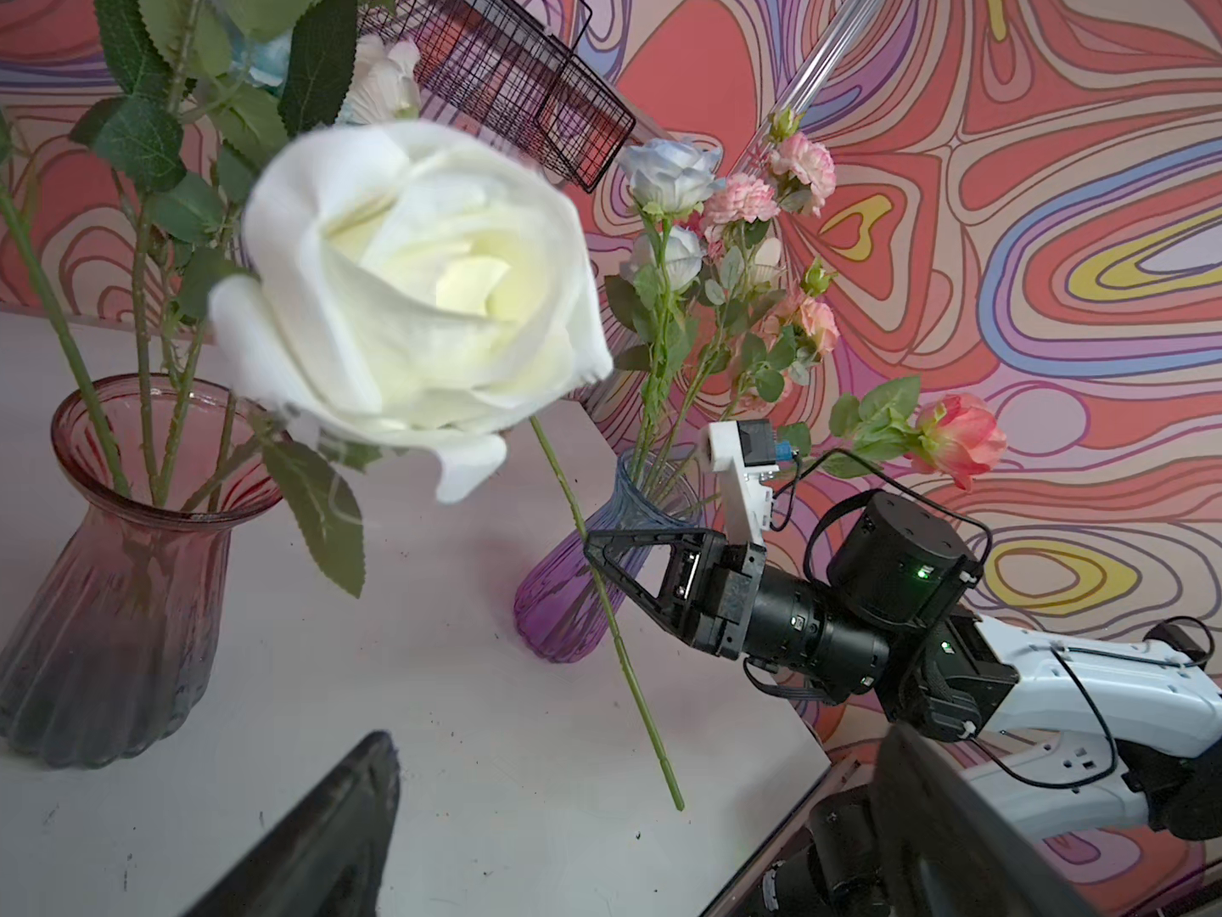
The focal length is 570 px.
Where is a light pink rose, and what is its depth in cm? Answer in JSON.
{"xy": [798, 158], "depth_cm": 55.1}
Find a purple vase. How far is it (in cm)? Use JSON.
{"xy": [561, 617], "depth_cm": 59.6}
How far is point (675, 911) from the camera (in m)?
0.499
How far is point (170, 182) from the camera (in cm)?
24.2
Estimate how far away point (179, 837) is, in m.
0.344
